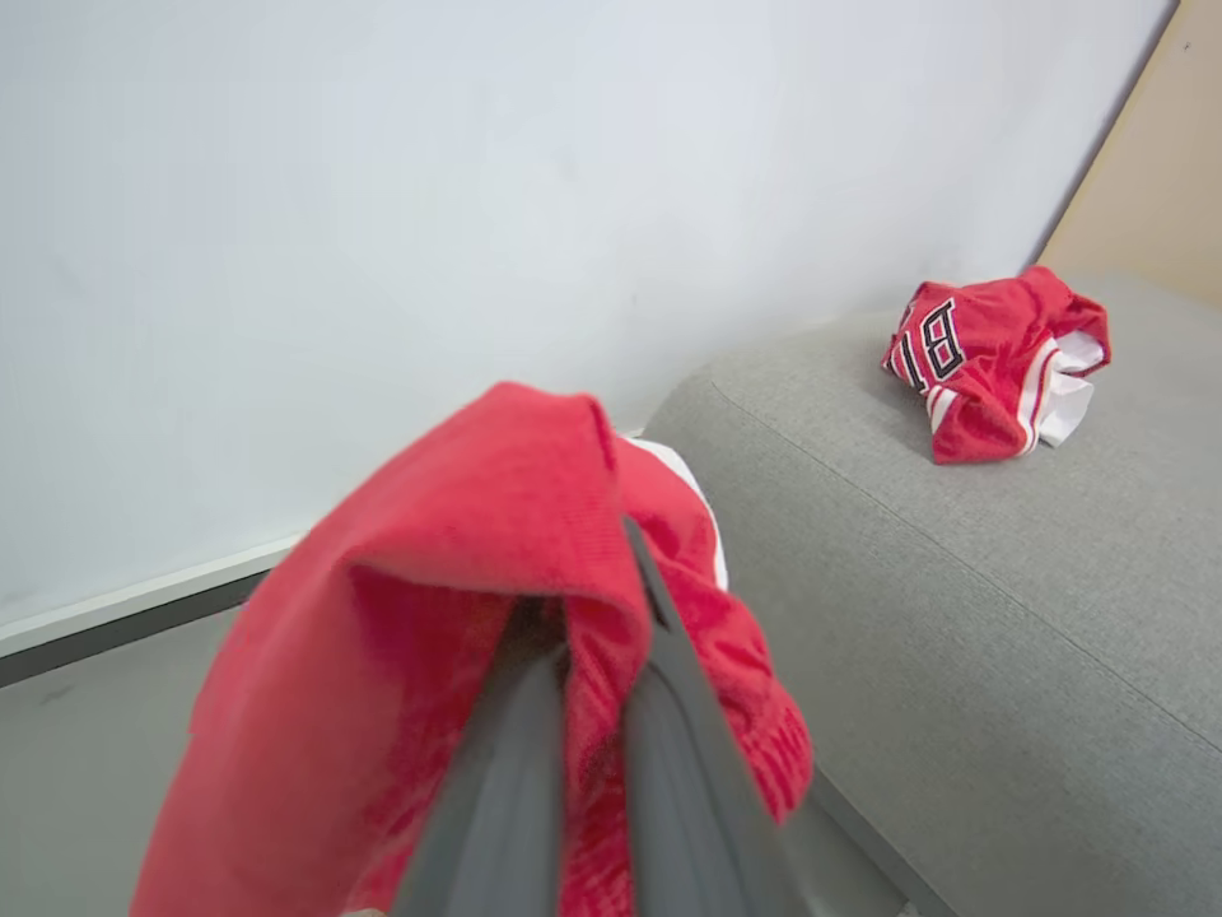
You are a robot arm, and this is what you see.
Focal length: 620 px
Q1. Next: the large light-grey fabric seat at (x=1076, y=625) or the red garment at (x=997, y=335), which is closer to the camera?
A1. large light-grey fabric seat

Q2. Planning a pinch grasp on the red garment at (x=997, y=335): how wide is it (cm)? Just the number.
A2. 15.7

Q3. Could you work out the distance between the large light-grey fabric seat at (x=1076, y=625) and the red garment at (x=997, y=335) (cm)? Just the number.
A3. 21.3

